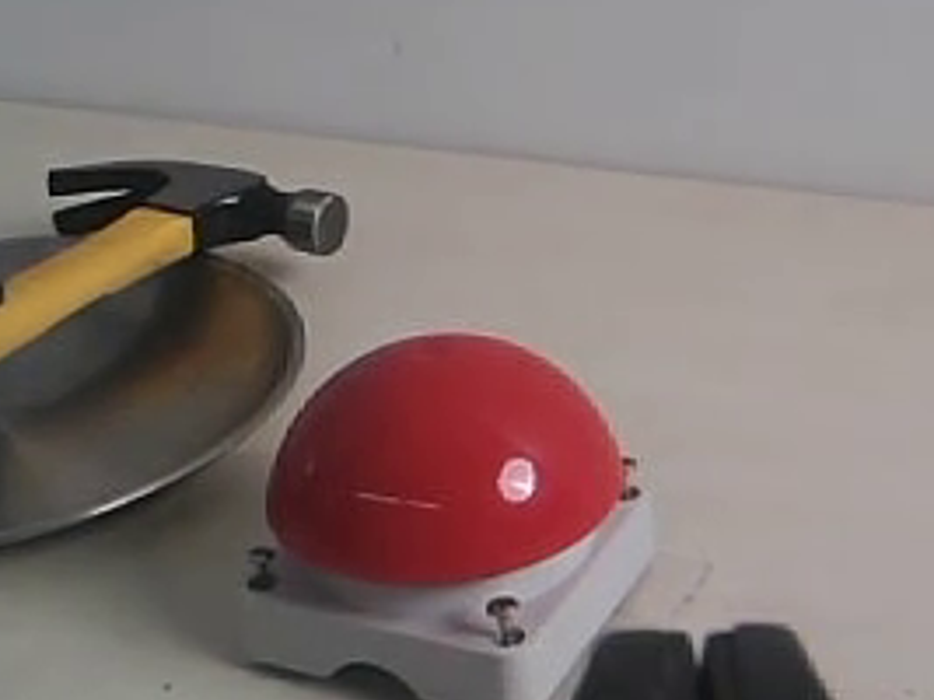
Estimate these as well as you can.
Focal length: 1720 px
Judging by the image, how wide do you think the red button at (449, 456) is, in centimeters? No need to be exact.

9 cm

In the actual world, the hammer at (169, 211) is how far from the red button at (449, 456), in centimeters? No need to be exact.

23 cm

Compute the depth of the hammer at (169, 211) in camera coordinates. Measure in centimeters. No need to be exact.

60 cm

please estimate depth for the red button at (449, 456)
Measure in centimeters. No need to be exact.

42 cm

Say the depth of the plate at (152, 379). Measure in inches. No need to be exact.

23 in

